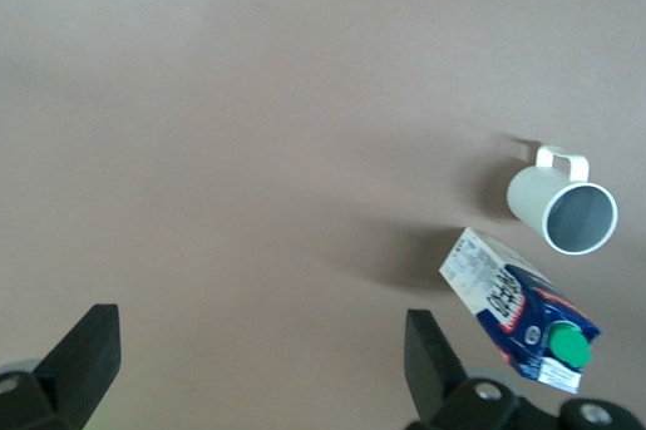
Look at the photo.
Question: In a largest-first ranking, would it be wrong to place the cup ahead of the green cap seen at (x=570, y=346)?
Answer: no

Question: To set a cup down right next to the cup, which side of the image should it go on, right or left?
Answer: right

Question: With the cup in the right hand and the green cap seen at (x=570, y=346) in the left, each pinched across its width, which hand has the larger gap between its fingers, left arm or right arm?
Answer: right arm

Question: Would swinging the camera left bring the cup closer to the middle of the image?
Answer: no

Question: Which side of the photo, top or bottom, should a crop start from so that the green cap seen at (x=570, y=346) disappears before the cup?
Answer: bottom

